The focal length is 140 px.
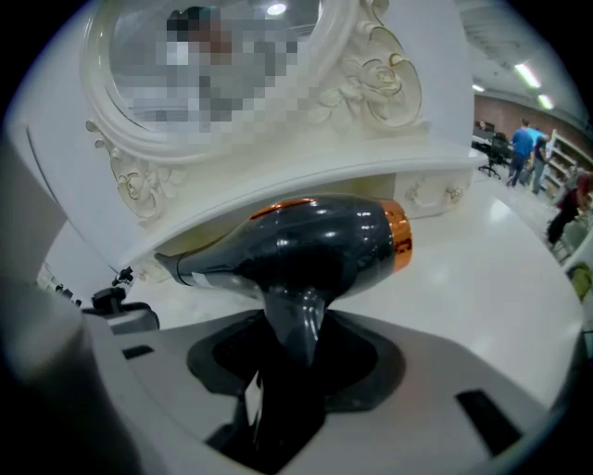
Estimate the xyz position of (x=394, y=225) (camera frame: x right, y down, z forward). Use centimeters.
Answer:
(5.6, -0.8, 7.1)

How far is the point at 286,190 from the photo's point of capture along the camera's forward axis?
0.430 feet

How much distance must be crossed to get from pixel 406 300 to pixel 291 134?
0.257m

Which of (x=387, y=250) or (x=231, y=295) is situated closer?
(x=387, y=250)

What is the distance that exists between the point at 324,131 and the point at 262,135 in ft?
0.310

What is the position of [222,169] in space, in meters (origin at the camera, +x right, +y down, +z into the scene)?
(-0.129, -0.121, 0.210)

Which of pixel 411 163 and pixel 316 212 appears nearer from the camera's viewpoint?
pixel 316 212

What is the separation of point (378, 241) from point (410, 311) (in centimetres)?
9.6

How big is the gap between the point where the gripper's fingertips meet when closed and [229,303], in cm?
10.1

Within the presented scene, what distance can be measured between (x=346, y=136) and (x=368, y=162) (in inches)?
4.59

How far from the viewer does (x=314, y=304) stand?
0.249 ft

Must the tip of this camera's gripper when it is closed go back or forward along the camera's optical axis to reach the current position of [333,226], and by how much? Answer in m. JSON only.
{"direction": "back", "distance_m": 0.035}

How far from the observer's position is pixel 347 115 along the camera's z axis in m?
0.164

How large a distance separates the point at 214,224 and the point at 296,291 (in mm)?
137

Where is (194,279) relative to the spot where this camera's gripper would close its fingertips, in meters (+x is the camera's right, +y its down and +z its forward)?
(-0.106, -0.009, 0.023)

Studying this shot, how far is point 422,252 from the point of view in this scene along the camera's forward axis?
0.425ft

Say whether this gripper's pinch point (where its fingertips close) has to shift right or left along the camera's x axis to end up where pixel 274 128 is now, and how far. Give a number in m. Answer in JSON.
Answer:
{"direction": "left", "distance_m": 0.026}

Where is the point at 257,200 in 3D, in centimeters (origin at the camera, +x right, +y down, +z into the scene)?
(-4.1, -3.9, 13.7)

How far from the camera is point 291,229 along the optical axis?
3.02 inches

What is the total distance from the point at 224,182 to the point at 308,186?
0.180 m

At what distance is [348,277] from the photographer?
74 millimetres

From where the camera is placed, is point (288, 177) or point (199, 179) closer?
point (288, 177)

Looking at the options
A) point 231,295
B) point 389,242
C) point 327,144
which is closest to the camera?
point 389,242

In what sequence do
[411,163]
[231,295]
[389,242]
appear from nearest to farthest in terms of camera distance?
[389,242] → [411,163] → [231,295]

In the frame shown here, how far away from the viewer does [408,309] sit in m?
0.103

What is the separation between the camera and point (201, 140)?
164mm

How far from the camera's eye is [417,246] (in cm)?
13.6
